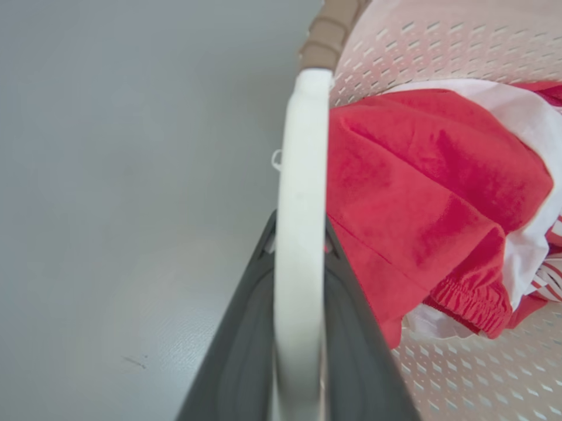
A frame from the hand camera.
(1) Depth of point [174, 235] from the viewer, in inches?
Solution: approx. 9.4 in
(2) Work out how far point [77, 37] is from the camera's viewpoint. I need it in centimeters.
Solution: approx. 21.8 cm
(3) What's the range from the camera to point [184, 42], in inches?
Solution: approx. 8.5 in
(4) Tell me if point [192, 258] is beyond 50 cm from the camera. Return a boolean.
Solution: false
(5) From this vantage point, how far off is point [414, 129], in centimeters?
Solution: approx. 15.2 cm
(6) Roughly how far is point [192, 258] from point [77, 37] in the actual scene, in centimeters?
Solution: approx. 19.9 cm
